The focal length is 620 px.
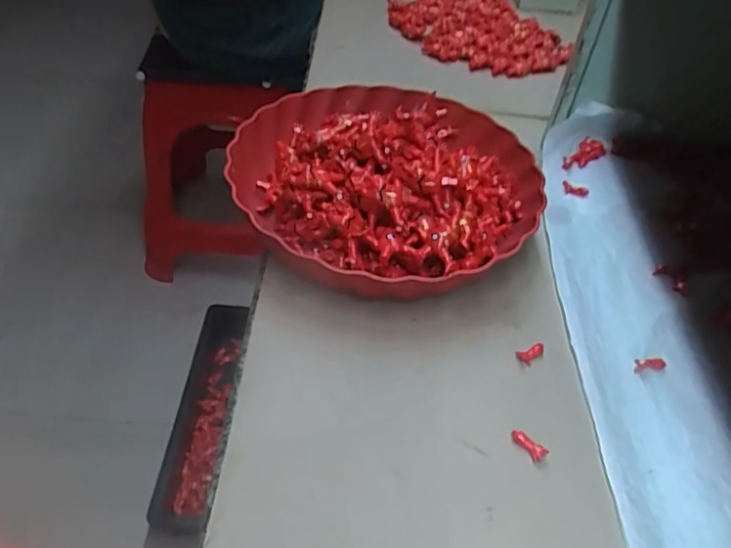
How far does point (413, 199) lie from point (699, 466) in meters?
0.23

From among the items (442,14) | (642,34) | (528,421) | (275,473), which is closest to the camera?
(275,473)

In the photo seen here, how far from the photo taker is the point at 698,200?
502 mm

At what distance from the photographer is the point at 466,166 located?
44.2cm

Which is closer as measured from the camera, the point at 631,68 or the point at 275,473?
the point at 275,473

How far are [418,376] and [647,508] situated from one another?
0.15 meters

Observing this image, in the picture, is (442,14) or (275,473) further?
(442,14)

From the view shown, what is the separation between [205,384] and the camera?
1169 millimetres

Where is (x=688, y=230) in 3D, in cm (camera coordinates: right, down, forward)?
(25.7, -3.5, 49.0)

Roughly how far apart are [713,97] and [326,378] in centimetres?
40.5

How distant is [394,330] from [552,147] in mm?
243

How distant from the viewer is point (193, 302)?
139.3 cm

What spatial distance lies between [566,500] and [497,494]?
0.129ft

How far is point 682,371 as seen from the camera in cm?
39.5

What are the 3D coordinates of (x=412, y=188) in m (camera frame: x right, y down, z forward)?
(0.032, -0.058, 0.415)

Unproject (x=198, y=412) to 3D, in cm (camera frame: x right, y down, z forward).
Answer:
(-30.1, 25.0, 111.2)

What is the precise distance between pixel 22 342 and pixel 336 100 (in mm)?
1224

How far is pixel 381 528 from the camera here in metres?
0.33

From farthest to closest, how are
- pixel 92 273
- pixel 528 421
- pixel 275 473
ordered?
pixel 92 273
pixel 528 421
pixel 275 473

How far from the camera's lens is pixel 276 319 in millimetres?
424

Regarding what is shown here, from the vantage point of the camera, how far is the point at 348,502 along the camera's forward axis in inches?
13.32

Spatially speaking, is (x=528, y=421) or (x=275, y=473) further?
(x=528, y=421)

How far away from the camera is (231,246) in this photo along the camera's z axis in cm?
131.1
